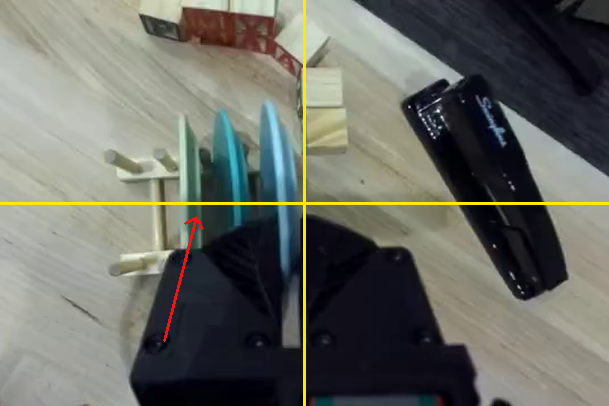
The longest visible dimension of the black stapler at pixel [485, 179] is 174 mm.
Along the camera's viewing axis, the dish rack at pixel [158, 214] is 302 mm out.
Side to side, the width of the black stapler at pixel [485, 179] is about 61 mm.
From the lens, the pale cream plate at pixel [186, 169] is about 207 mm away.
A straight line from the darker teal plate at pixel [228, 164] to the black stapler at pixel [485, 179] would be 194 mm long.
